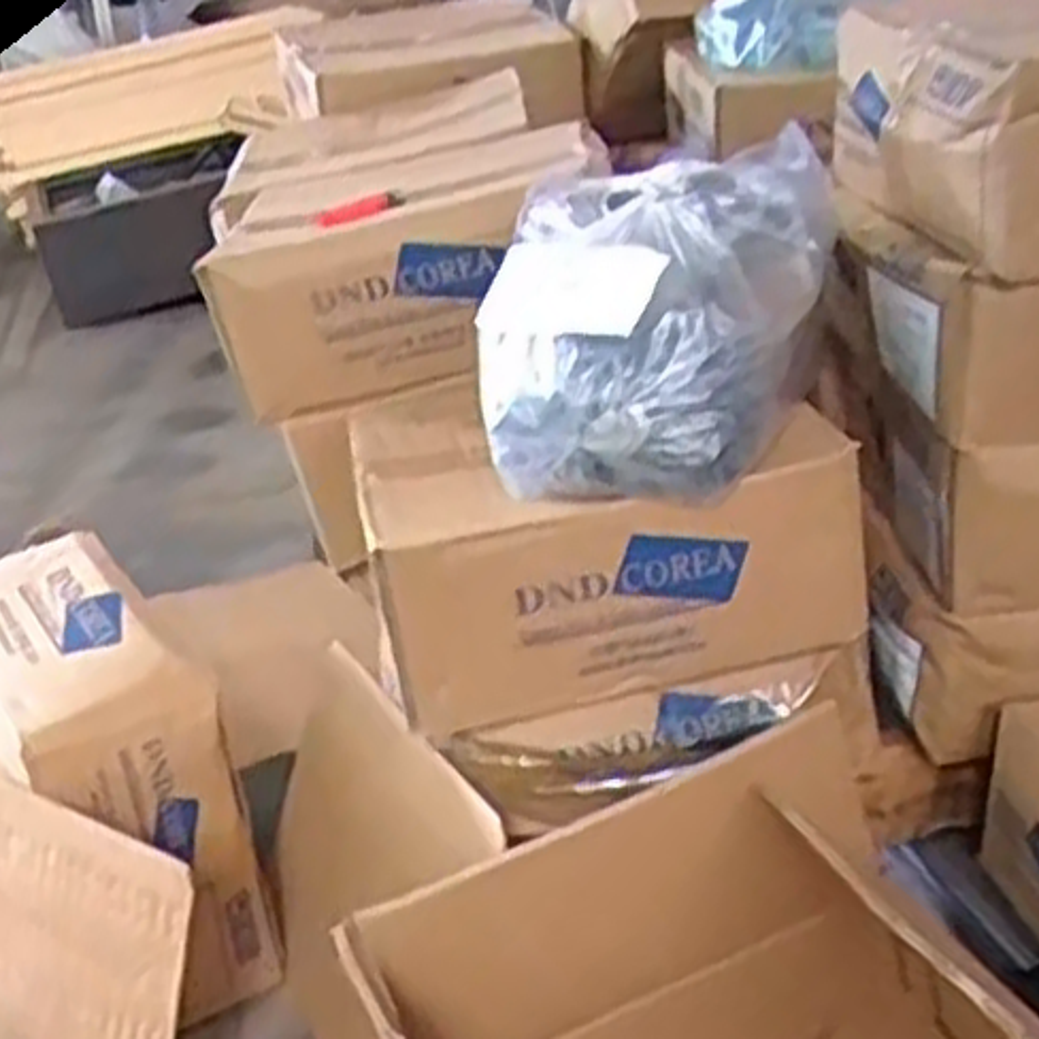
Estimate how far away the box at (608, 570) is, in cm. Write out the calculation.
Opposite edges: (366, 551), (863, 551)
True span ≈ 37.0 cm
Span in the image = 863 - 366 = 497 px
Focal length ≈ 1460 px
Depth = focal length · true span / span in the image = 1460 · 37.0 / 497 = 108.7 cm
